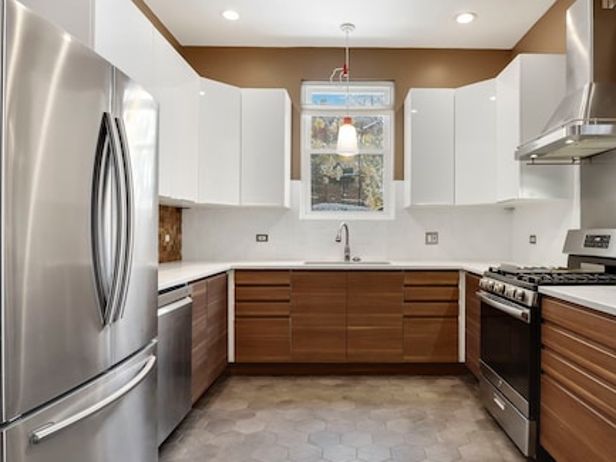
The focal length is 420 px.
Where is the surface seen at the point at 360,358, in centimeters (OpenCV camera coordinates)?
(42, 101, 322)

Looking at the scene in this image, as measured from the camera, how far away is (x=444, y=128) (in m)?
3.40

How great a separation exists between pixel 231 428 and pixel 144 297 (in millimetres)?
1175

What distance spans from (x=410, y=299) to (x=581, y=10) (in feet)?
7.11

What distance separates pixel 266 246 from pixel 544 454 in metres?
2.70

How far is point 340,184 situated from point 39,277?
3082 millimetres

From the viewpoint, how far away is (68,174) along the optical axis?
129 cm

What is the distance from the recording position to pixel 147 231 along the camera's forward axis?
5.83 ft

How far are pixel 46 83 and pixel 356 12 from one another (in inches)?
103

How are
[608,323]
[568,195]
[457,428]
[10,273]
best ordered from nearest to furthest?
[10,273], [608,323], [457,428], [568,195]

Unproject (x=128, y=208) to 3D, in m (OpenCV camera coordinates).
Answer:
(-0.64, -0.08, 1.57)

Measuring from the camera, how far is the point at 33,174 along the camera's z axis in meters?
1.17

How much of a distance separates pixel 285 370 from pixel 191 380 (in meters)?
1.03

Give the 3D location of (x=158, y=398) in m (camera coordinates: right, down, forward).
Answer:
(-0.71, 0.81, 2.05)

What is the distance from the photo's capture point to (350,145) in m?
3.31

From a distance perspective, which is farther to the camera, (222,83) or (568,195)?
(222,83)

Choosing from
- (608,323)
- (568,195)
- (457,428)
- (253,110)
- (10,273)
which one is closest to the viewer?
(10,273)

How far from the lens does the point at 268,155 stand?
357 centimetres

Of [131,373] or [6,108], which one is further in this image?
[131,373]

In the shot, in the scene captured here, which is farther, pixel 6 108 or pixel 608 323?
pixel 608 323

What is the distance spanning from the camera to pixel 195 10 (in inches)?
131

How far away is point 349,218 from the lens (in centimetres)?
391

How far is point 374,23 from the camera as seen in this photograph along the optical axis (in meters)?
3.39
